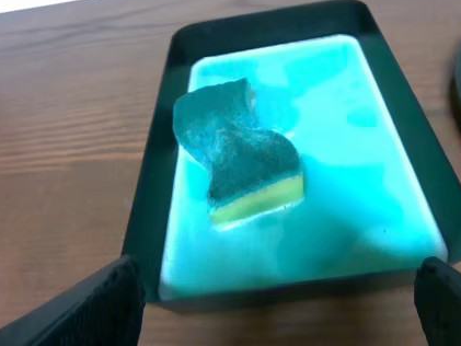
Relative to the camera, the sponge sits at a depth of 23.4cm.
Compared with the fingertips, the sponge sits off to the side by 2.1cm left.
